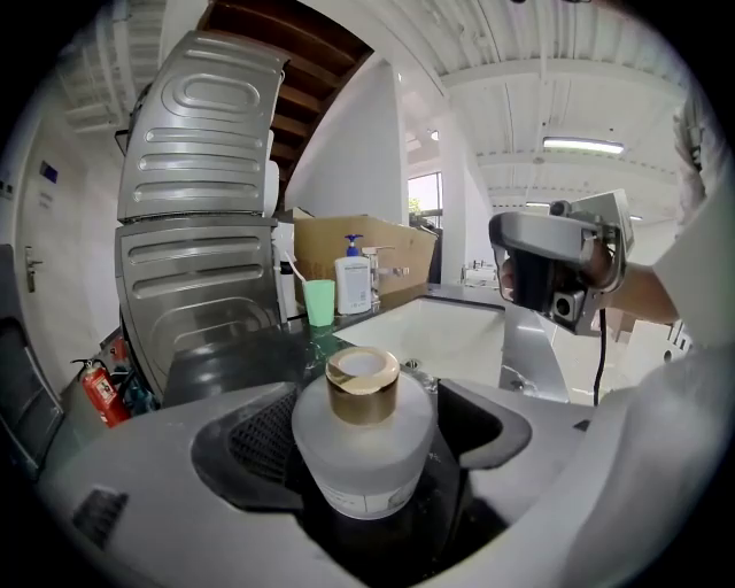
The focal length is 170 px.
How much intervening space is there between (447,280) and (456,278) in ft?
0.339

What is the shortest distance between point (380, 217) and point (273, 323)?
3.215 ft

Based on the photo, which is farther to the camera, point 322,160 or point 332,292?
point 322,160

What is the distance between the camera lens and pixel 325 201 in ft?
4.927

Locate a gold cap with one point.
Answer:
(363, 404)

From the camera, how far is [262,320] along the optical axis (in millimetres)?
572

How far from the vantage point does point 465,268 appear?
1321mm

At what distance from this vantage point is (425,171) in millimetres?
3267

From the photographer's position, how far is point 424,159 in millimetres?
3004

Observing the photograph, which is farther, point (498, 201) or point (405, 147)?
point (498, 201)

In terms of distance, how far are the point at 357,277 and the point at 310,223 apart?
1.487ft

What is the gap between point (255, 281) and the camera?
0.534m

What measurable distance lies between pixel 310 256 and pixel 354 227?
289 millimetres

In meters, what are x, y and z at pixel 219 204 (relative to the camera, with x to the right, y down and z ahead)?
(-0.455, -0.275, 0.400)

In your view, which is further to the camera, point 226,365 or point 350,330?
point 350,330

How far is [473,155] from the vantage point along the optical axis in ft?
7.447

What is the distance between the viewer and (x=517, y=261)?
0.124 meters

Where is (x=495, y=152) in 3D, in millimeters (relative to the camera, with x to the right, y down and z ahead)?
(2336, -2611, 2201)
